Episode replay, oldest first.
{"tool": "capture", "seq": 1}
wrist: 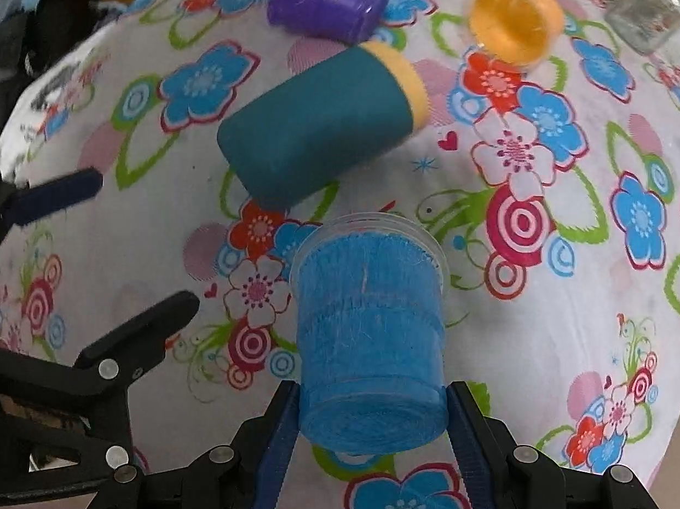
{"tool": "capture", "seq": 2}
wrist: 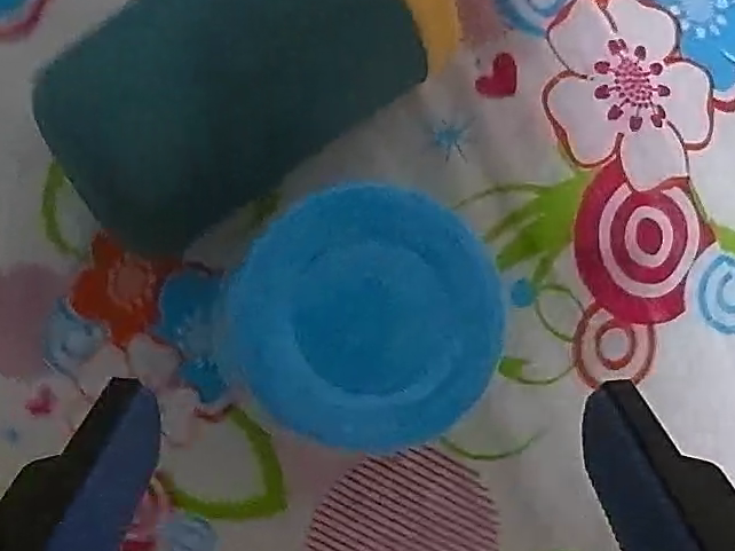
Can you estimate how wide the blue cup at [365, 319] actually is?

53 millimetres

